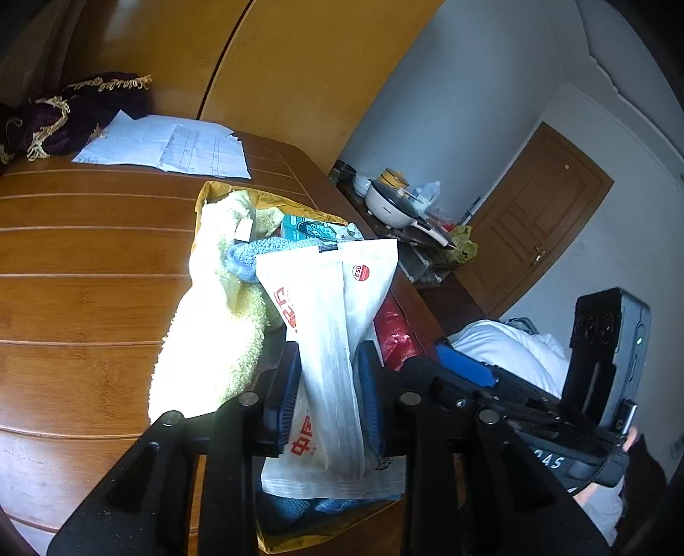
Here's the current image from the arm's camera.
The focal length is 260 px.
the white packet observed depth (millimeters):
117
pixel of the small teal-printed pack:
[311, 226]
the surface at [134, 312] depth from viewpoint (millimeters):
155
